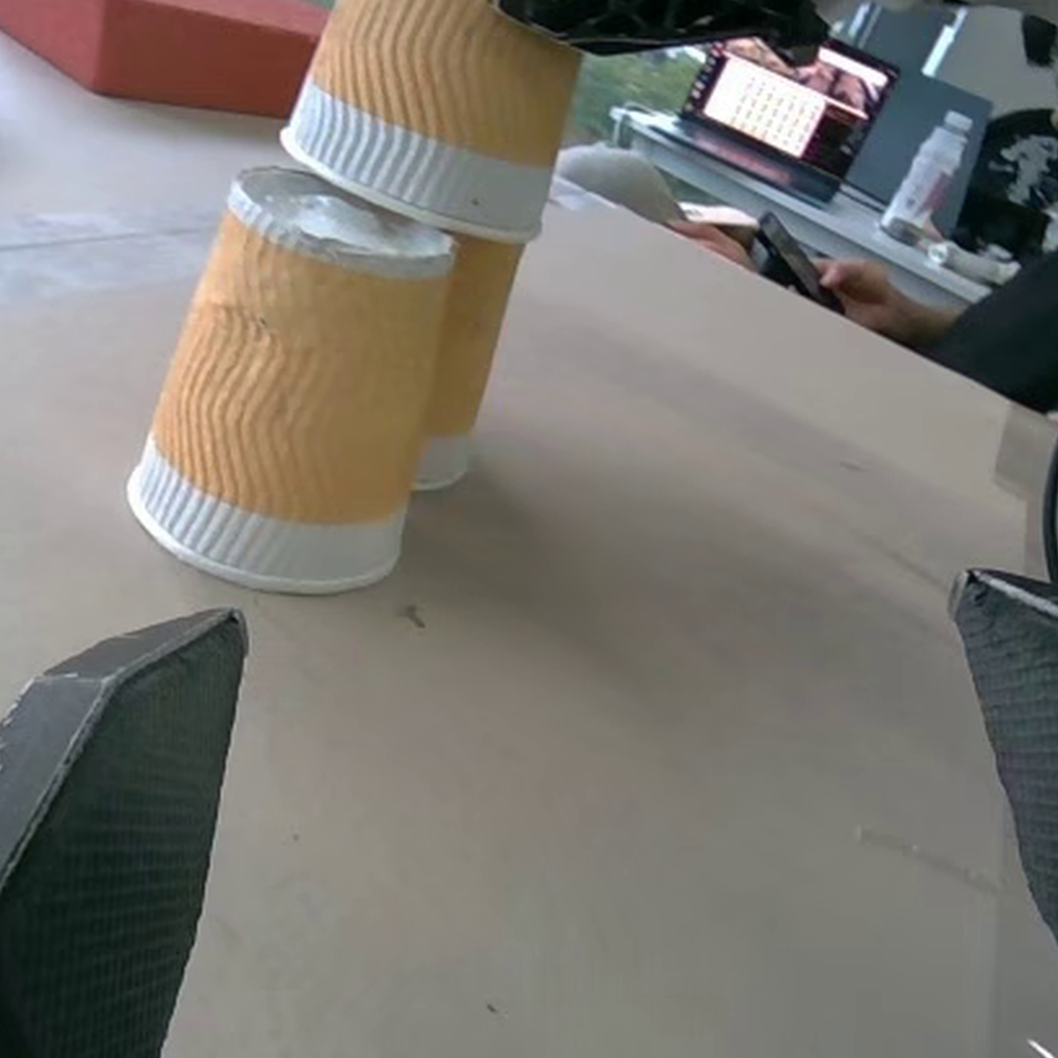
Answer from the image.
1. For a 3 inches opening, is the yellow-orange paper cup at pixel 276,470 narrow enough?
yes
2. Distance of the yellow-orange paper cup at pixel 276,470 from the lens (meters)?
0.239 meters
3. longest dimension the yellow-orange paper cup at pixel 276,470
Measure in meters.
0.093 meters
